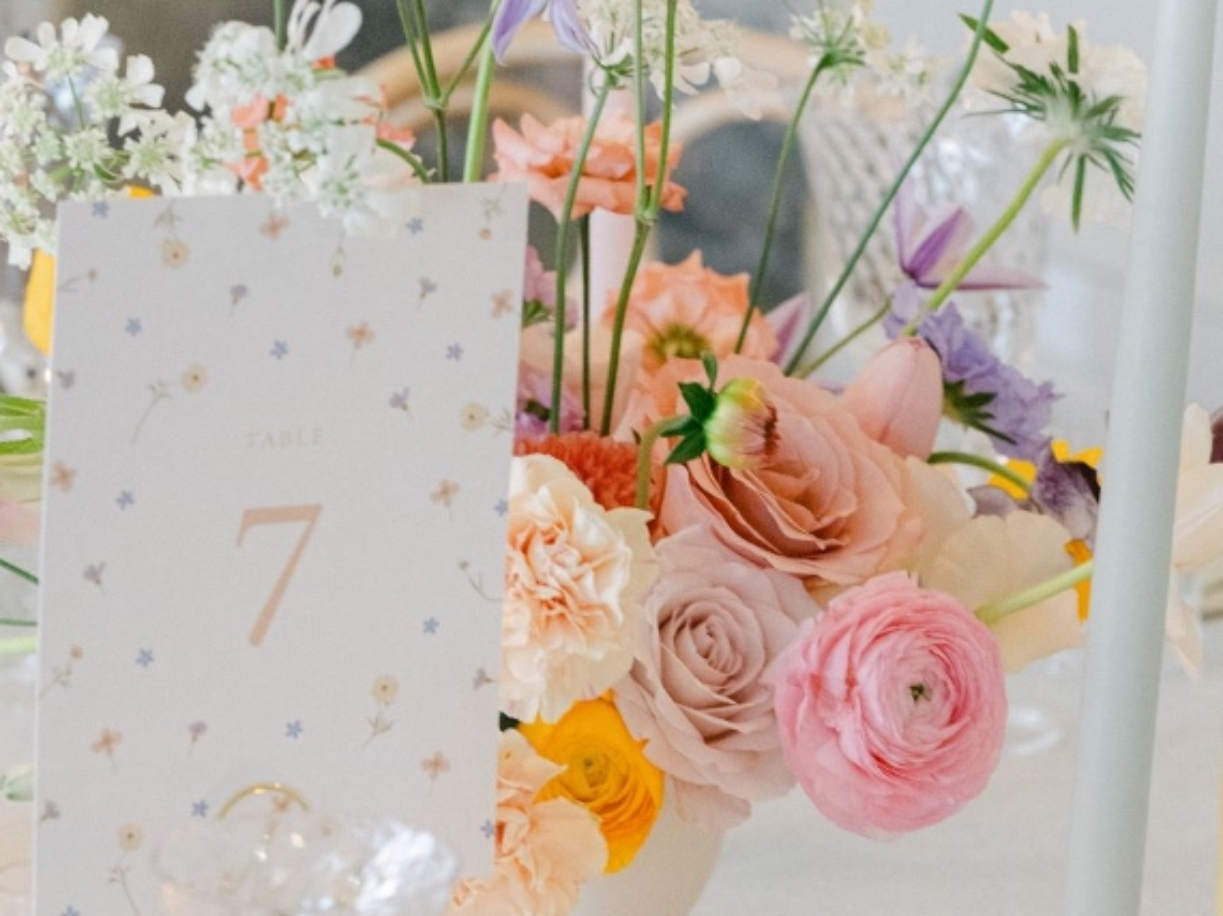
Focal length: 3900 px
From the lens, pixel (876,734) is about 92.9 centimetres away.
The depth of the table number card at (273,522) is 91.4 centimetres.
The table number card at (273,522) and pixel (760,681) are 13.3 centimetres apart.
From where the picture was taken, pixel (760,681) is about 96.0 centimetres away.
